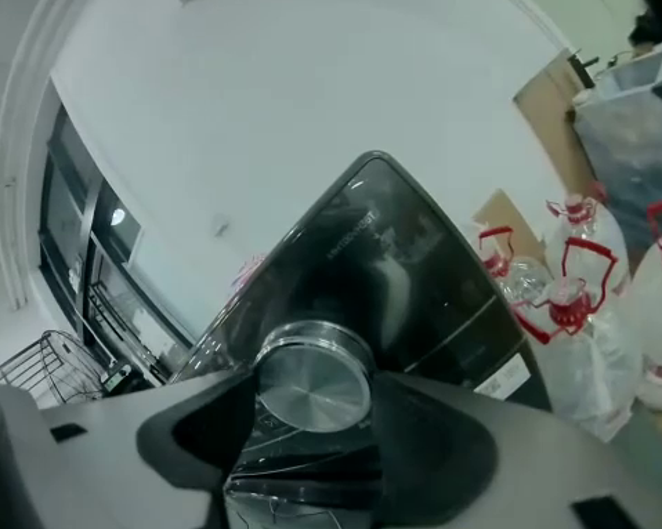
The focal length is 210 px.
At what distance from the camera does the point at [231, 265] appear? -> about 935 mm
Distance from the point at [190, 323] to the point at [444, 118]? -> about 2147 mm
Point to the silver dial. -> [313, 386]
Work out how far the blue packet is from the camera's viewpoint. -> I don't see the blue packet anywhere in the frame.
